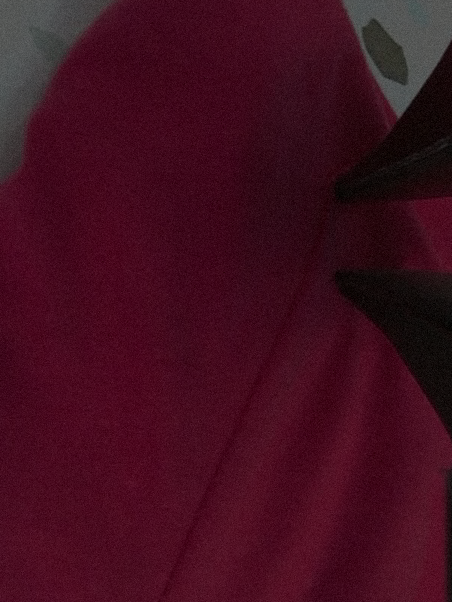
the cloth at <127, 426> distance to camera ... 0.117m
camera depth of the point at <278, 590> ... 0.137m
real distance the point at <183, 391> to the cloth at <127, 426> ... 0.012m
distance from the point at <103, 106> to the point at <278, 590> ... 0.109m
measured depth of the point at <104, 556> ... 0.118m
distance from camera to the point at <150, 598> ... 0.123m
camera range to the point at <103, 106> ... 0.107m
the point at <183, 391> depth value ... 0.121m
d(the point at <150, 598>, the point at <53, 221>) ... 0.075m
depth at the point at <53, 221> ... 0.105m
